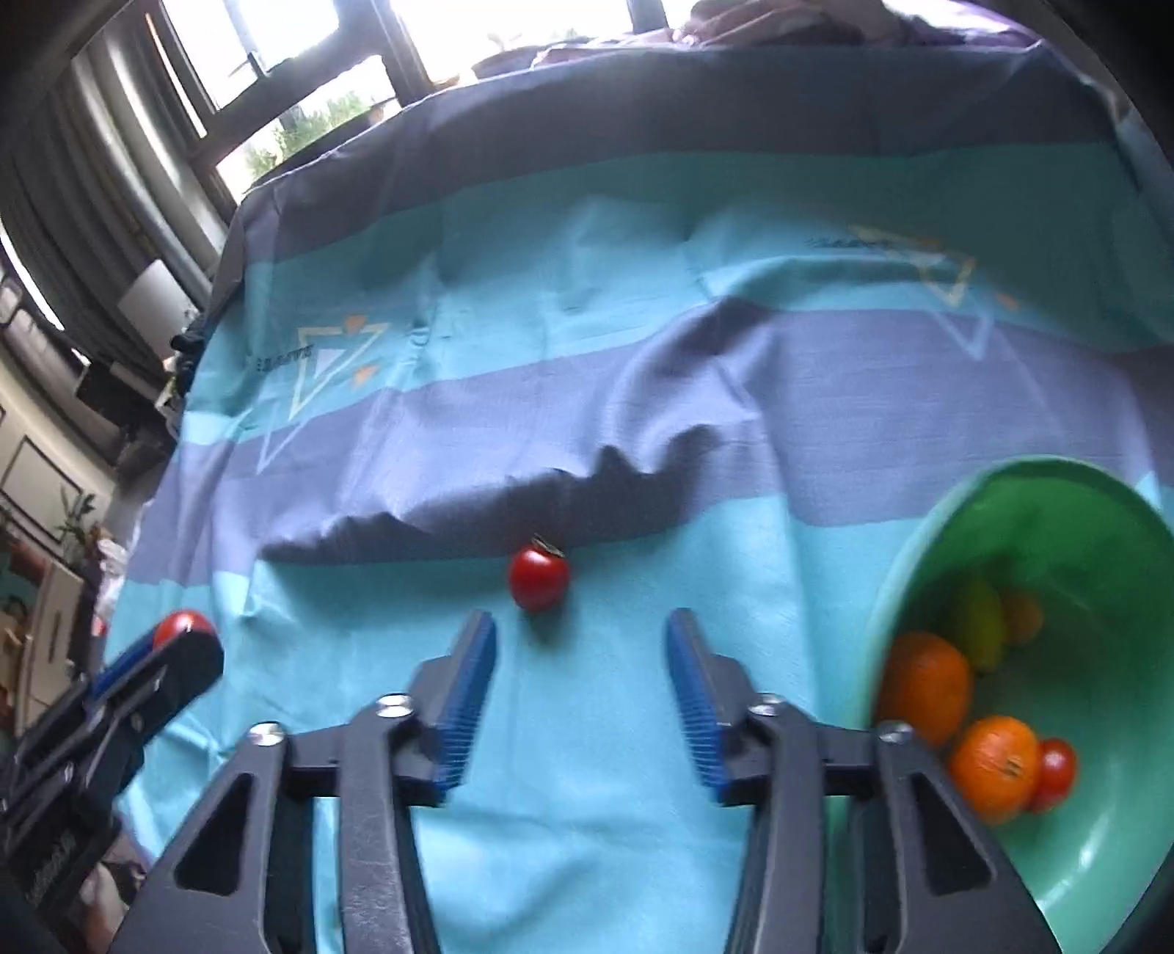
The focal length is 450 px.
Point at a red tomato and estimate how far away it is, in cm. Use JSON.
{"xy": [540, 571], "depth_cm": 19.0}
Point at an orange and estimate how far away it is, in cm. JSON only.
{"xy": [927, 684], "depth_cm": 10.8}
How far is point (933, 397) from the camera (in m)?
0.208
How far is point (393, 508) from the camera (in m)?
0.225
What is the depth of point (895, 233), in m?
0.304
